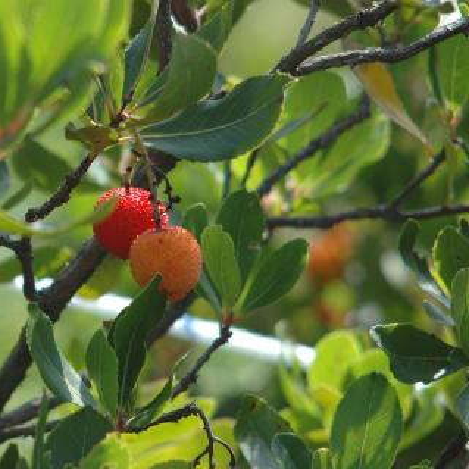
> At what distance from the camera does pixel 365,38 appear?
About 70 centimetres
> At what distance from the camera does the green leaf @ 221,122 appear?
About 54 centimetres
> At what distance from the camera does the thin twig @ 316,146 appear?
About 73 centimetres
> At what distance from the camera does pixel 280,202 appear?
About 77 centimetres
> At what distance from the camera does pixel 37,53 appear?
About 46 centimetres
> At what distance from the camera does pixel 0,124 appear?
About 46 centimetres
